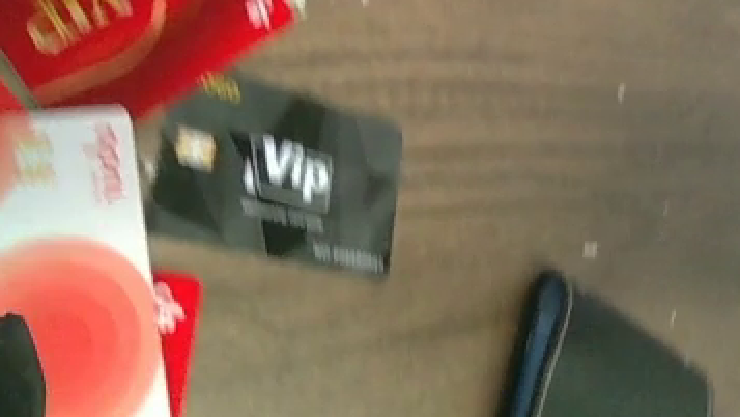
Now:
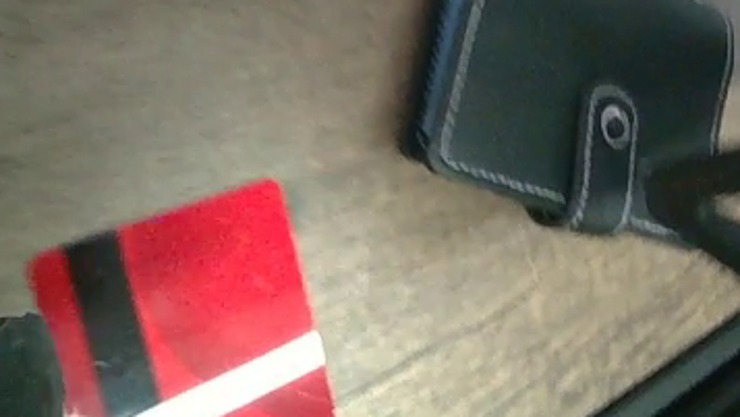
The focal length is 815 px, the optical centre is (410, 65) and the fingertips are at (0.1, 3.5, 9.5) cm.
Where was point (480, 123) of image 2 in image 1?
out of view
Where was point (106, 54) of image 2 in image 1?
[326, 379]
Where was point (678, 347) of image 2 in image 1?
out of view
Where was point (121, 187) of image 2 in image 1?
out of view
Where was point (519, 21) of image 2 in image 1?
[575, 373]
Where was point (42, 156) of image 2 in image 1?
out of view
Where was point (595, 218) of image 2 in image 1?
out of view
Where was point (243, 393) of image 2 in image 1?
out of view
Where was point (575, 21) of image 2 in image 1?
[611, 377]
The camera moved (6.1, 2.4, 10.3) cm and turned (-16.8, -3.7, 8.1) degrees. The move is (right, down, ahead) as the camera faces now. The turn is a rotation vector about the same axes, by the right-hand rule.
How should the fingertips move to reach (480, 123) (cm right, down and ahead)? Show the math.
Match in image 1: out of view, so can't triangulate
Depth: about 19.3 cm
Right of the camera = (x - centre x) * depth / focal length = (480 - 410) * 19.3 / 815 = 1.7 cm
Down from the camera = (y - centre y) * depth / focal length = (123 - 65) * 19.3 / 815 = 1.4 cm
Offset = (right, down, depth) - fingertips = (1.7, 1.4, 19.3) - (0.1, 3.5, 9.5) = (1.6, -2.1, 9.8) cm
If I closed now, would that point be between the fingertips? no
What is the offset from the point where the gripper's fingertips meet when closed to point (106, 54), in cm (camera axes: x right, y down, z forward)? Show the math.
Match in image 1: (326, 379)
Lens distortion: small
Corrected for the turn = (326, 379) rotated by (16.8, 3.7, -8.1) degrees = (409, 130)
Shift in x = 409 - 106 = 303 px
Pixels from centre = 409 - 410 = -1 px
Depth = (focal length * move right - pixels from centre * move ahead) / shift = (815 * 6.1 - (-1) * 10.3) / 303 = (4971.5 - (-10.3)) / 303 = 4981.8 / 303 = 16.4 cm
Right of the camera = (x - centre x) * depth / focal length = (106 - 410) * 16.4 / 815 = -6.1 cm
Down from the camera = (y - centre y) * depth / focal length = (54 - 65) * 16.4 / 815 = -0.2 cm
Offset = (right, down, depth) - fingertips = (-6.1, -0.2, 16.4) - (0.1, 3.5, 9.5) = (-6.2, -3.7, 6.9) cm
If I closed now, would that point be between the fingertips? no
